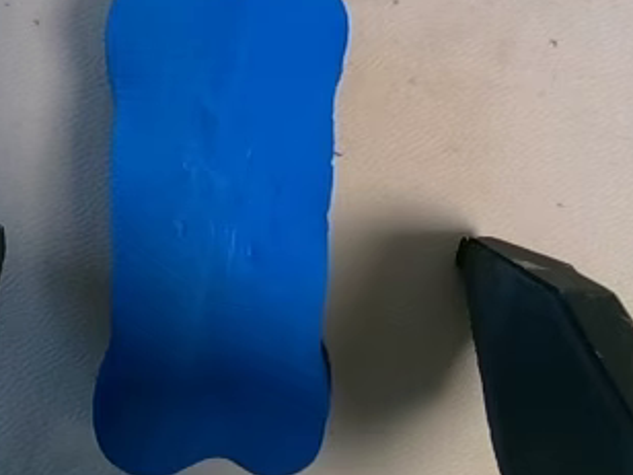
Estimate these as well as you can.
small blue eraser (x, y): (220, 256)
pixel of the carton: carton not visible
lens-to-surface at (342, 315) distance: 121mm
